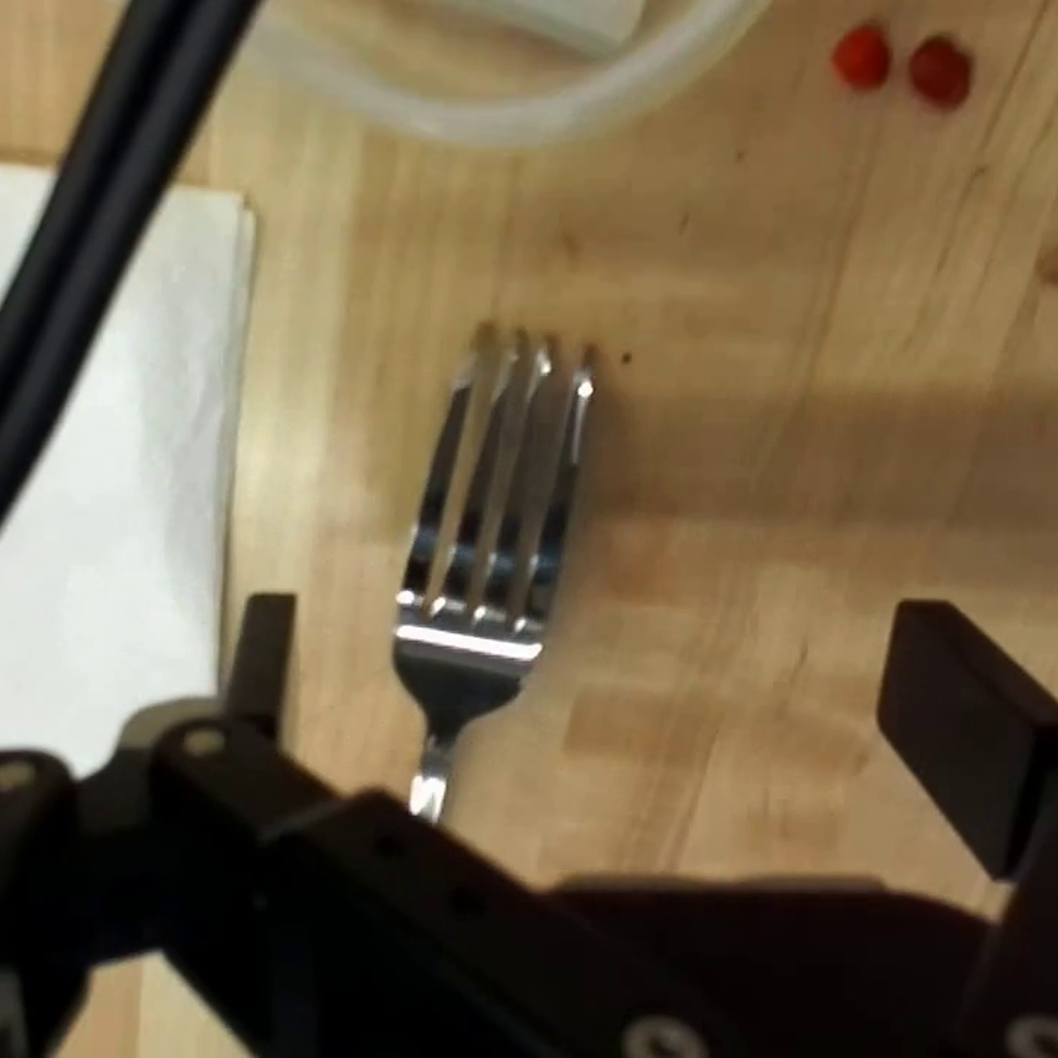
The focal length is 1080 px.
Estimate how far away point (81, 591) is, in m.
0.215
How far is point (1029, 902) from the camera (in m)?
0.085
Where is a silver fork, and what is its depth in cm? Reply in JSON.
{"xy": [485, 575], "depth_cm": 19.0}
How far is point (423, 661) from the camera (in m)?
0.195
